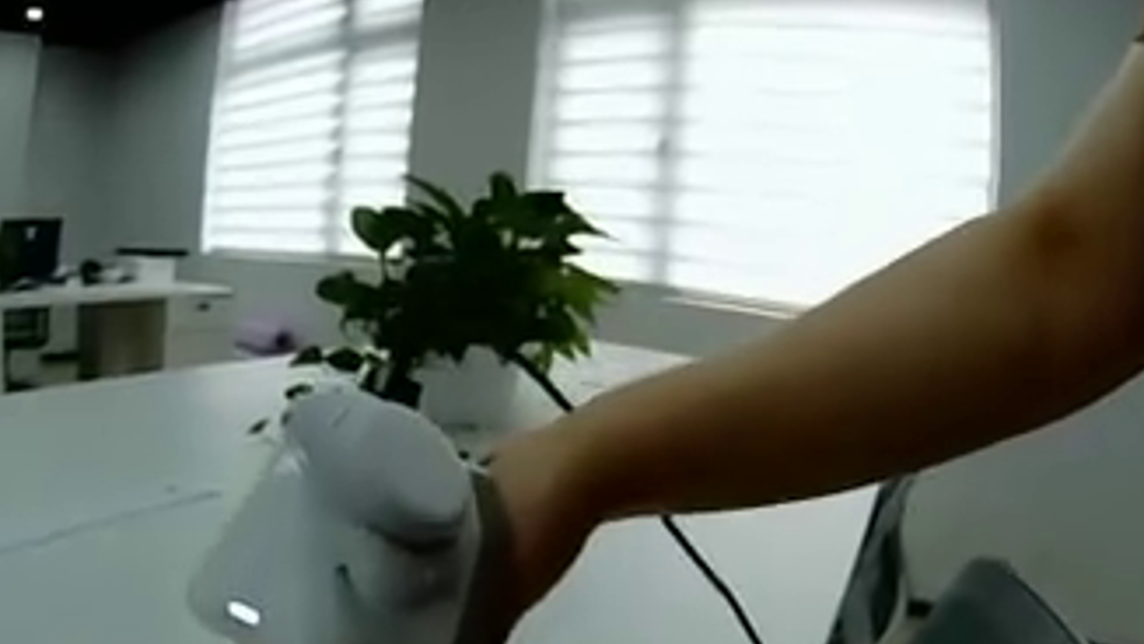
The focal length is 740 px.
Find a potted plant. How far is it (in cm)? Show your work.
Pixel: (477, 292)
Opposite edges: (375, 256), (589, 342)
Apparent size = √((589 − 375)² + (342 − 256)²) = 231 px
Real size ≈ 32.9 cm
Depth = focal length × real size ÷ apparent size = 740 × 32.9 ÷ 231 = 105.4 cm
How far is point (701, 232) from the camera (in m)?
2.242
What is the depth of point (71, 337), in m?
2.877
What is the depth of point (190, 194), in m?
3.813
